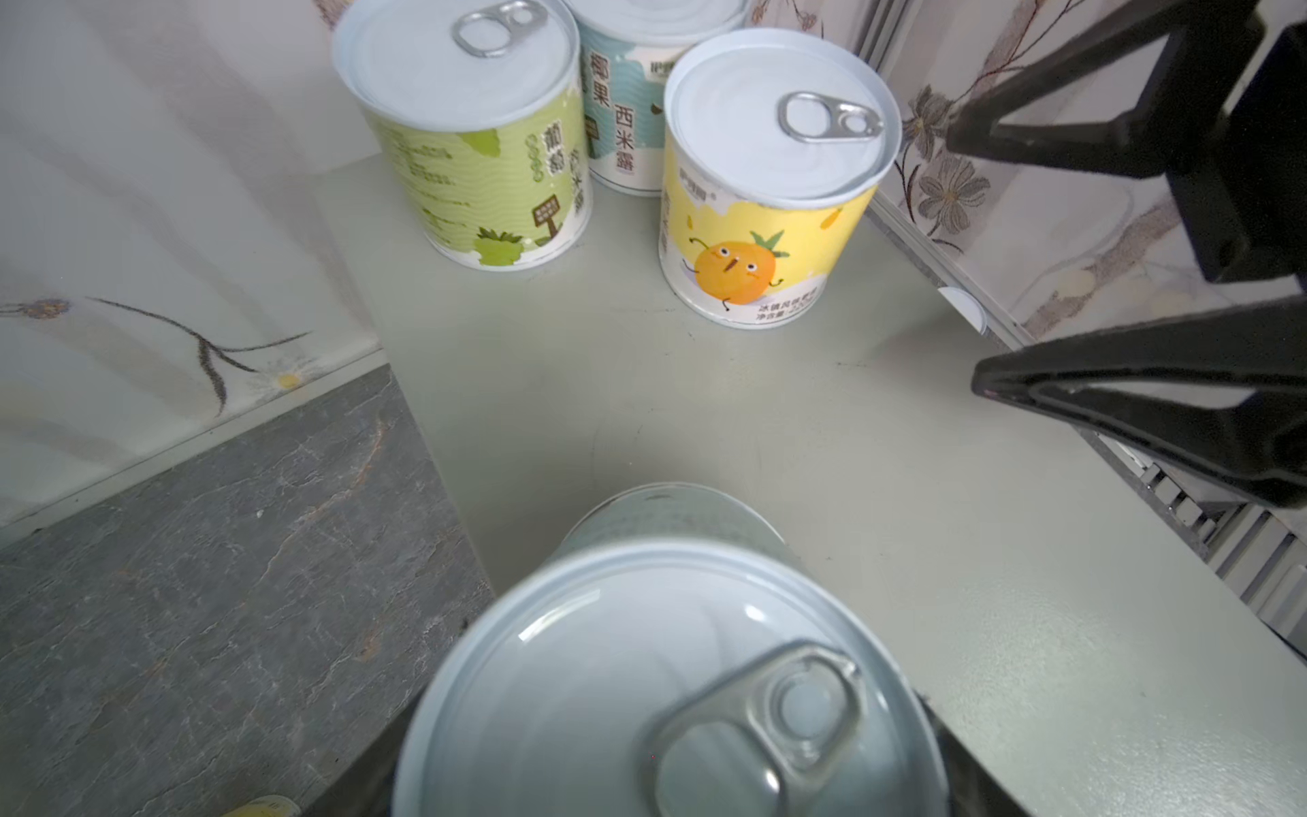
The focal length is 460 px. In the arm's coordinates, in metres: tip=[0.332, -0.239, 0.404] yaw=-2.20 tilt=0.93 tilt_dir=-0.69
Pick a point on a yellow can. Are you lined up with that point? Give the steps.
Yellow can: pixel (783, 114)
Going straight down, the gripper lands at: (651, 660)
Gap right in the picture: about 0.037 m
Gap up in the picture: about 0.144 m
Picture right, in the arm's axes = (cos(yaw), sin(yaw)) = (cos(-2.20), sin(-2.20)) = (-0.589, -0.808)
Picture up, in the arm's axes = (-sin(yaw), cos(yaw)) = (0.808, -0.589)
Move = gap right * picture right + gap up * picture up = 0.037 * (-0.589, -0.808) + 0.144 * (0.808, -0.589) = (0.095, -0.115) m
Goal = tip + move = (0.332, -0.239) + (0.095, -0.115) = (0.427, -0.354) m
Distance to move = sqrt(0.095^2 + (-0.115)^2) = 0.149 m
Lined up (within 0.02 m)? 0.149 >= 0.02, so no
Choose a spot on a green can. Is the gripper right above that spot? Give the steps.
Green can: pixel (460, 75)
Going straight down, the gripper lands at: (651, 660)
Gap right in the picture: about -0.065 m
Gap up in the picture: about 0.153 m
Picture right, in the arm's axes = (cos(yaw), sin(yaw)) = (cos(-2.20), sin(-2.20)) = (-0.589, -0.808)
Picture up, in the arm's axes = (-sin(yaw), cos(yaw)) = (0.808, -0.589)
Move = gap right * picture right + gap up * picture up = -0.065 * (-0.589, -0.808) + 0.153 * (0.808, -0.589) = (0.162, -0.038) m
Goal = tip + move = (0.332, -0.239) + (0.162, -0.038) = (0.494, -0.277) m
Distance to move = sqrt(0.162^2 + (-0.038)^2) = 0.166 m
Lined up (within 0.02 m)? 0.166 >= 0.02, so no
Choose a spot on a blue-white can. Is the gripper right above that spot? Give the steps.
Blue-white can: pixel (637, 35)
Going straight down, the gripper lands at: (651, 660)
Gap right in the picture: about -0.009 m
Gap up in the picture: about 0.176 m
Picture right, in the arm's axes = (cos(yaw), sin(yaw)) = (cos(-2.20), sin(-2.20)) = (-0.589, -0.808)
Picture up, in the arm's axes = (-sin(yaw), cos(yaw)) = (0.808, -0.589)
Move = gap right * picture right + gap up * picture up = -0.009 * (-0.589, -0.808) + 0.176 * (0.808, -0.589) = (0.148, -0.096) m
Goal = tip + move = (0.332, -0.239) + (0.148, -0.096) = (0.480, -0.335) m
Distance to move = sqrt(0.148^2 + (-0.096)^2) = 0.176 m
Lined up (within 0.02 m)? 0.176 >= 0.02, so no
